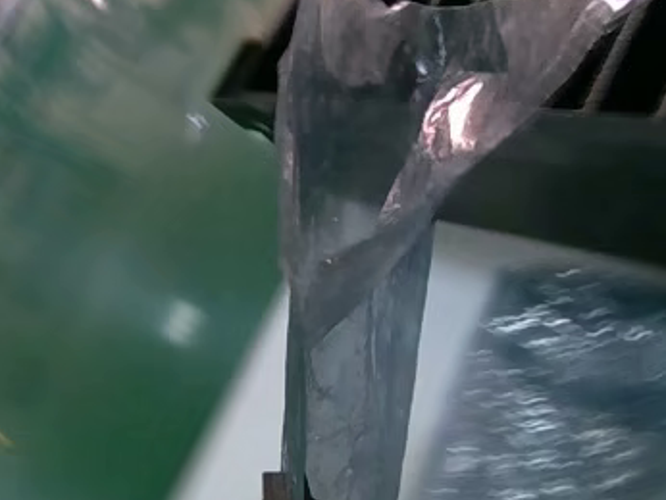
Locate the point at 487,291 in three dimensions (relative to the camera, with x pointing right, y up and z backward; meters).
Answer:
(0.103, -0.027, -0.521)

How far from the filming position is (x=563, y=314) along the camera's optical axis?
46.7cm

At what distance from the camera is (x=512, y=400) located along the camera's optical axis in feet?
1.51

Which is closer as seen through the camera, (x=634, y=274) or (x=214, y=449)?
(x=634, y=274)

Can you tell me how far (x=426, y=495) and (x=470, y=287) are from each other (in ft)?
0.47

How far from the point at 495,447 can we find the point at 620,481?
2.89 inches

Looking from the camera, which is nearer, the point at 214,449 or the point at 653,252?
the point at 653,252

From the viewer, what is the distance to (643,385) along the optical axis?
417mm

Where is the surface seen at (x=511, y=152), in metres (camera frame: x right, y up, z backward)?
(0.091, 0.050, -0.397)

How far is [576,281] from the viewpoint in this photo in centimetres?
47.4

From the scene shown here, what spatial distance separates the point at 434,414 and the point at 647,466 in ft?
0.45

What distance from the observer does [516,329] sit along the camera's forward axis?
19.02 inches

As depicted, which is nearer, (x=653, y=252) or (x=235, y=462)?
(x=653, y=252)

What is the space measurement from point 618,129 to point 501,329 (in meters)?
0.19

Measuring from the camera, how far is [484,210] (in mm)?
510

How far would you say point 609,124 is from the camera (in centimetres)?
33.4

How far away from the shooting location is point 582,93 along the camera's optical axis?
1.414 feet

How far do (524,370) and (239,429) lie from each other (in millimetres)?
257

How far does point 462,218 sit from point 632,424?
190mm

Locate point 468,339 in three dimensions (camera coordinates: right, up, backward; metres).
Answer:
(0.089, -0.059, -0.514)

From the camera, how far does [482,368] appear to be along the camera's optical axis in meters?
0.49
